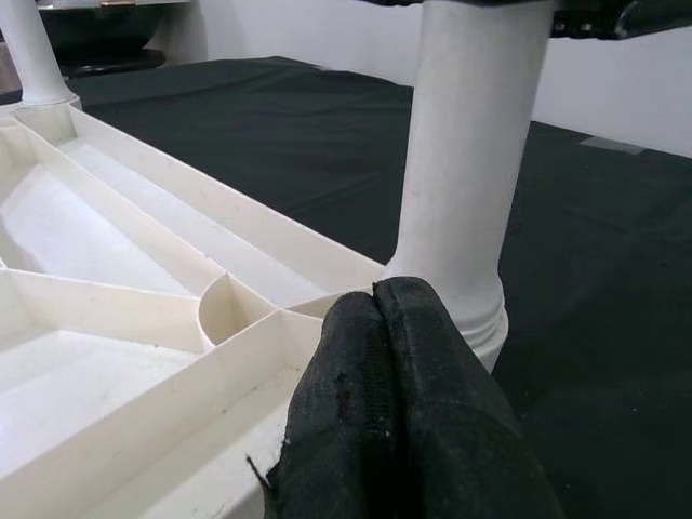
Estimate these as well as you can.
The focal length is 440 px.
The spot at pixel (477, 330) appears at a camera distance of one hundred fifty millimetres.
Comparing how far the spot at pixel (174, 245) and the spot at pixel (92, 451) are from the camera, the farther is the spot at pixel (174, 245).
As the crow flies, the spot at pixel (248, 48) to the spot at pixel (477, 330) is eight hundred sixty-seven millimetres.
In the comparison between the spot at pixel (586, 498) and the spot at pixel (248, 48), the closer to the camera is the spot at pixel (586, 498).
